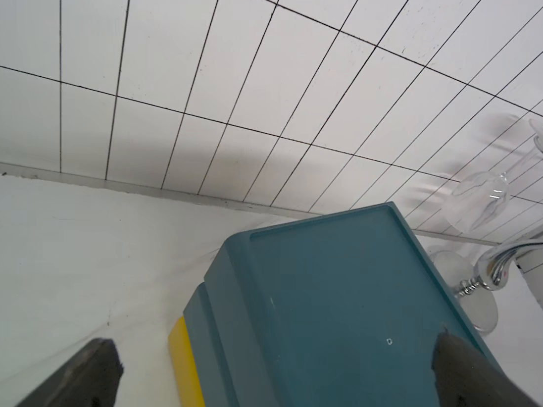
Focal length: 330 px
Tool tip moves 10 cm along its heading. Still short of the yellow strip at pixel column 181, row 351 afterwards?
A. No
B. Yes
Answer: B.
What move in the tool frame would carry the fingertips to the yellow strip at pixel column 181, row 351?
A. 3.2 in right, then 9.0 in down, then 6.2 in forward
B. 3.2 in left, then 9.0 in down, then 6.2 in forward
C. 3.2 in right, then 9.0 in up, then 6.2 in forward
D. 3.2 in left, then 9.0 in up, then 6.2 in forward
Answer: B.
